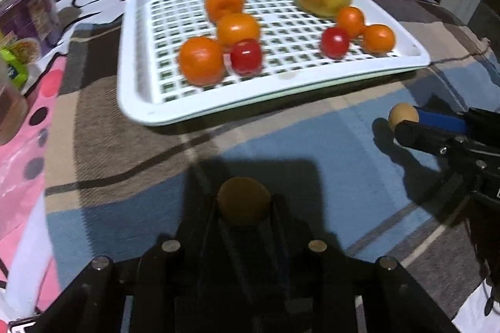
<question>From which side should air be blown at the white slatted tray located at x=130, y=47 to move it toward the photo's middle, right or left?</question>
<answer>left</answer>
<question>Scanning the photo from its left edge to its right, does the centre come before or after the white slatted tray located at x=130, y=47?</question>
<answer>after</answer>
